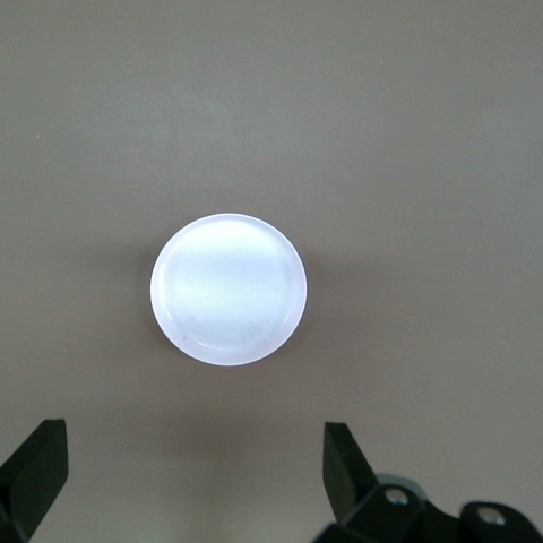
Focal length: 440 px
The approach-axis offset between the TCP and the empty white plate at (229, 291) is 0.369 m.
Lining my fingers up with the empty white plate at (229, 291) takes a sideways move of 0.016 m to the right.
